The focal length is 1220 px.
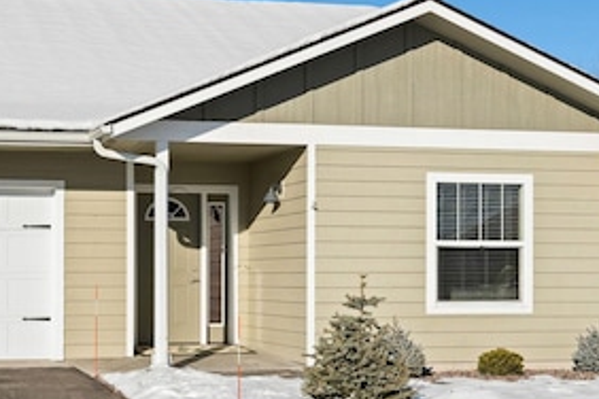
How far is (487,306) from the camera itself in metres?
14.9

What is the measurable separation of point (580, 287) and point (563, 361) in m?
0.95

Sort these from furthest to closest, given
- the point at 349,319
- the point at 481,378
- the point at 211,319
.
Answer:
the point at 211,319, the point at 481,378, the point at 349,319

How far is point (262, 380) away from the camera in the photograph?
41.4ft

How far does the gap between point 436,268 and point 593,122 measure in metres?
2.75

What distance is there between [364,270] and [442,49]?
9.26 feet

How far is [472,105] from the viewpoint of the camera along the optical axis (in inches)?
590

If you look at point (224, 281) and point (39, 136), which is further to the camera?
point (224, 281)

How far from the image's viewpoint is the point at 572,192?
604 inches

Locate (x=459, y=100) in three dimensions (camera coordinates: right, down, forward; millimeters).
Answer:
(1903, -1173, 14937)

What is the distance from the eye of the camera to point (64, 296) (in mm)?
15010

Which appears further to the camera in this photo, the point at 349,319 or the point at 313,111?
the point at 313,111

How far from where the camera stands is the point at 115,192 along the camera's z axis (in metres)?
15.3

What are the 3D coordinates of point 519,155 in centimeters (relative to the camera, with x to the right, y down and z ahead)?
(264, -52, 1513)

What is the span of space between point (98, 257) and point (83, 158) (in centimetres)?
127

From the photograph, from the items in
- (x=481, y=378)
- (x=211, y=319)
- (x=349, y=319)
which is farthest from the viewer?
(x=211, y=319)

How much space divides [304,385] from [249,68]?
14.4ft

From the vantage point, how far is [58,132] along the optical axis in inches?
557

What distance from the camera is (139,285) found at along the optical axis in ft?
53.3

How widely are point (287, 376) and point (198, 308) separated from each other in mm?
3793

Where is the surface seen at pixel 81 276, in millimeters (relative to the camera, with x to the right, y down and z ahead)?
(-2736, 970, 15116)

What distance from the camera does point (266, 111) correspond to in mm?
14243
